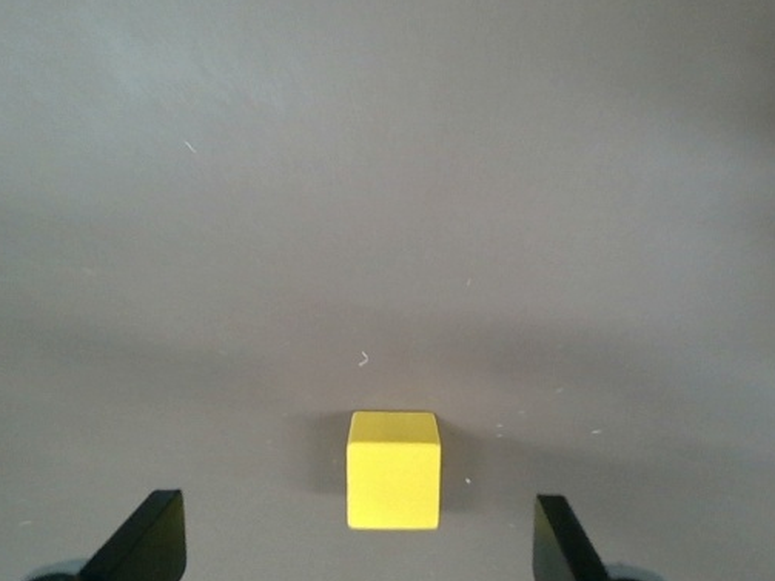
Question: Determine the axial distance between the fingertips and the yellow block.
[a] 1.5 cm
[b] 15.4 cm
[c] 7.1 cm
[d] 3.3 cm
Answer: b

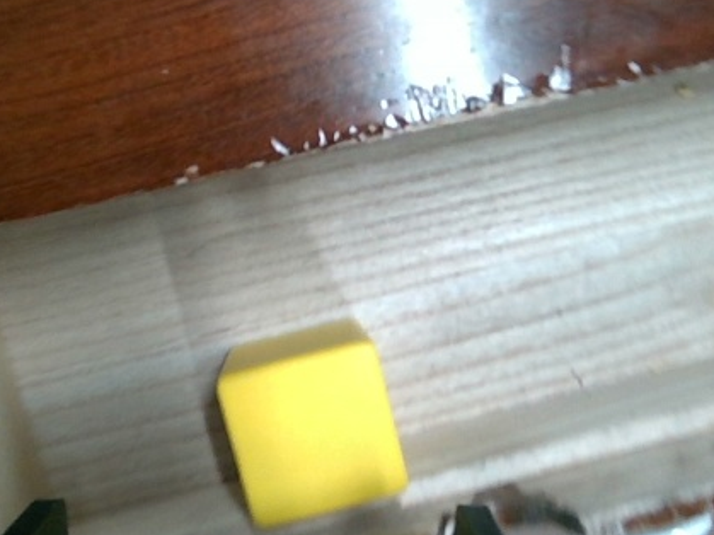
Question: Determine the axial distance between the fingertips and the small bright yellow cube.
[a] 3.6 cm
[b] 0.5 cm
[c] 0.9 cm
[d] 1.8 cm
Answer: a

